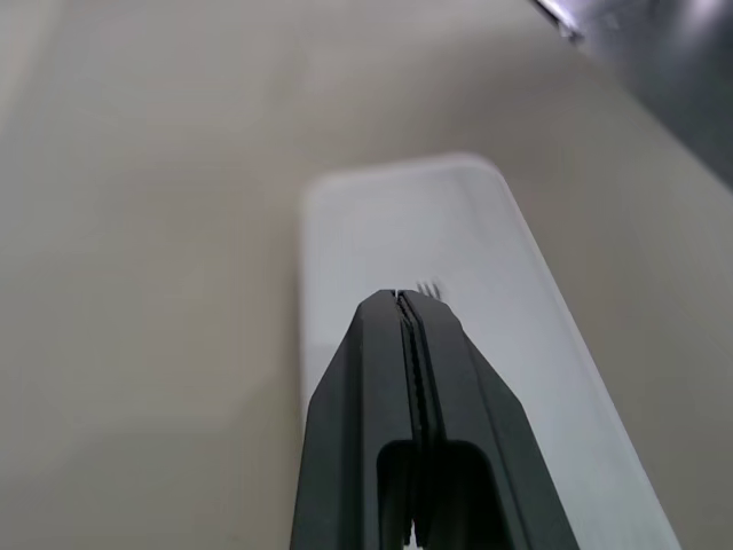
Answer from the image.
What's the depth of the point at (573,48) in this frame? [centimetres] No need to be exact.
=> That's 25 centimetres.
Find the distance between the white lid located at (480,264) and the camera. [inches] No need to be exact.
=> Approximately 5 inches.
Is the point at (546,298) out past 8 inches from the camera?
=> No.
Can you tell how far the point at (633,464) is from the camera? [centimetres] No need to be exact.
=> I'd estimate 10 centimetres.
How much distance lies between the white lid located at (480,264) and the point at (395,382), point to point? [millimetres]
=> Looks like 78 millimetres.
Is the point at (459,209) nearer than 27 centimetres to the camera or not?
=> Yes.
